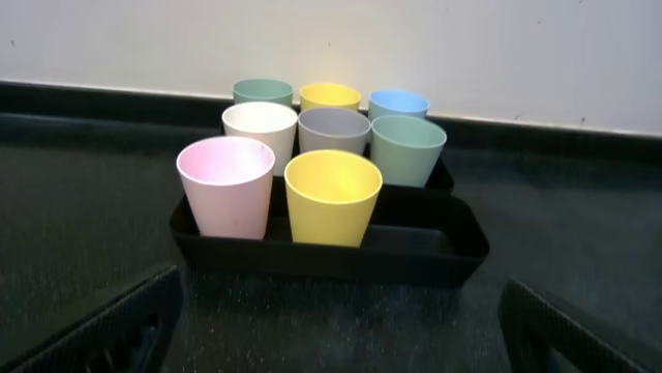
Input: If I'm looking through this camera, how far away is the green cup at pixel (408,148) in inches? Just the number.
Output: 12.1
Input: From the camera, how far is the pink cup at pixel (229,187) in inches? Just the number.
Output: 9.5
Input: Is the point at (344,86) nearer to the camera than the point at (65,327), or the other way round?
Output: point at (65,327)
